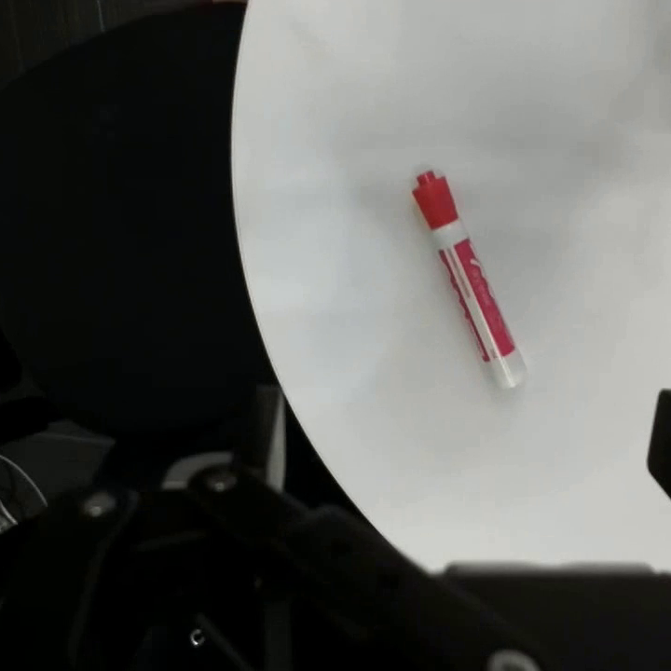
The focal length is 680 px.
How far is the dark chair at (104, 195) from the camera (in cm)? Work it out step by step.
Real span: about 42.7 cm
Edge pixels: (92, 38), (123, 437)
Apparent span = sqrt((123 - 92)^2 + (437 - 38)^2) = 400 px
Depth = focal length * real span / apparent span = 680 * 42.7 / 400 = 72.6 cm
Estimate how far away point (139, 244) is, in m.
0.712
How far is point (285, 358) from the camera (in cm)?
41.6
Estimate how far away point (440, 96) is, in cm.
34.7
